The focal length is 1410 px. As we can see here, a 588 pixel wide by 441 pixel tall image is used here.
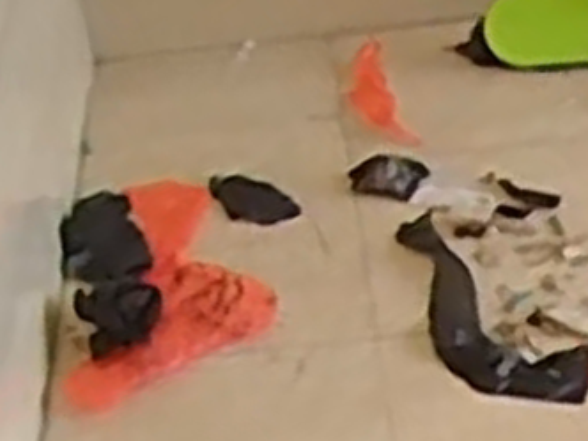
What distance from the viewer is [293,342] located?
1225mm

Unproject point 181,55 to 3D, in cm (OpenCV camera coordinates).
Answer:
(-12.8, -18.7, 159.9)

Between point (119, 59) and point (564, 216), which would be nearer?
point (564, 216)

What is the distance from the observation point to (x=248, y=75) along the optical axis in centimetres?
162.4

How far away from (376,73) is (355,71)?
26 millimetres

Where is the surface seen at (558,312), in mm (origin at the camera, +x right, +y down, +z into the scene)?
(234, 81, 1251)

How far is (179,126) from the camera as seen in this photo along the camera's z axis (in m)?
1.52

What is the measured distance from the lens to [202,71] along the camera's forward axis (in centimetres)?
160.4

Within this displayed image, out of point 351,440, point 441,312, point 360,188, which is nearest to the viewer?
point 351,440

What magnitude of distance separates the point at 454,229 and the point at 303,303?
0.19 meters

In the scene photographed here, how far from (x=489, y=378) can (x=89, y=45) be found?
60.4 cm

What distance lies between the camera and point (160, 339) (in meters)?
1.20

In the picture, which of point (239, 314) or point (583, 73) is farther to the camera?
point (583, 73)

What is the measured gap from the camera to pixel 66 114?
4.906 ft

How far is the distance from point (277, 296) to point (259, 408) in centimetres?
13.2

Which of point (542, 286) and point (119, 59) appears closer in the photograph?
point (542, 286)

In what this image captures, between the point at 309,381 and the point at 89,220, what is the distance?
0.917 feet

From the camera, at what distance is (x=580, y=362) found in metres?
1.20

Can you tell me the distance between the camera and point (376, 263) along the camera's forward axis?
132.8 centimetres

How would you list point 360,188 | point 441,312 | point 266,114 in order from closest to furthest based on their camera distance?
point 441,312 → point 360,188 → point 266,114

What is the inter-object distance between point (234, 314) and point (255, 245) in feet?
0.39

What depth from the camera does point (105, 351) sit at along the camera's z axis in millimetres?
1186

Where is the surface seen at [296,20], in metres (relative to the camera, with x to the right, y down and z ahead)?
(0.003, -0.234, 1.649)
